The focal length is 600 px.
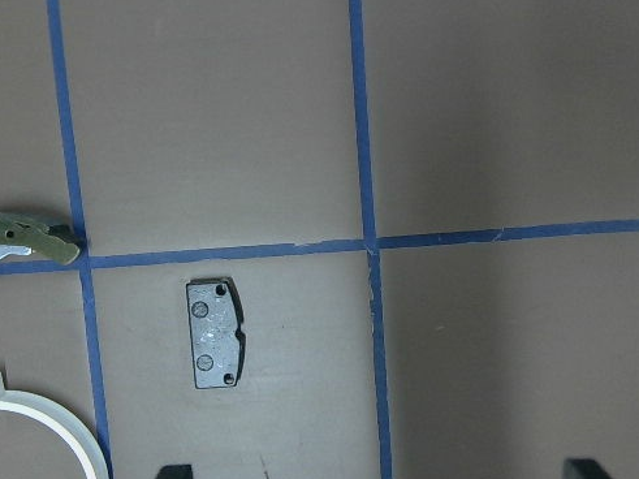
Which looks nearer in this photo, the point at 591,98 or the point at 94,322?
the point at 591,98

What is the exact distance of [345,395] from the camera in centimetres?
50.3

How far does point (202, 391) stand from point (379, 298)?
0.168m

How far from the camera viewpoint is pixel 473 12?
1.552ft

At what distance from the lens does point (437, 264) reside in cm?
49.1

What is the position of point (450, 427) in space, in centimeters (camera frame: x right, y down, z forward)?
(11.1, 15.8, 50.2)

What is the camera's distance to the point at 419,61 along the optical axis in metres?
0.478

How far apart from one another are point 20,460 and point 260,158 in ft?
1.094

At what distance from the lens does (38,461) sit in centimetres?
51.8

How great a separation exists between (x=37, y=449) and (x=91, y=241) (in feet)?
0.619

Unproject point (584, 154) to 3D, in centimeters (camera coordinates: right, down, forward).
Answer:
(21.1, -6.8, 47.9)

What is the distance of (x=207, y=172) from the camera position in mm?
492

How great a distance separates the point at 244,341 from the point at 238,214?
0.347ft

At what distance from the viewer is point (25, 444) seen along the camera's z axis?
51.7 cm

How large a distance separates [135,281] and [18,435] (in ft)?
0.562

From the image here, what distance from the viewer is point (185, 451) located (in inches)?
20.17

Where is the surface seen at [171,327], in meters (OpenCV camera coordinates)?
(-0.124, 0.073, 0.504)

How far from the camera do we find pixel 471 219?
48.7 cm

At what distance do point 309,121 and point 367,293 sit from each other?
14.7cm
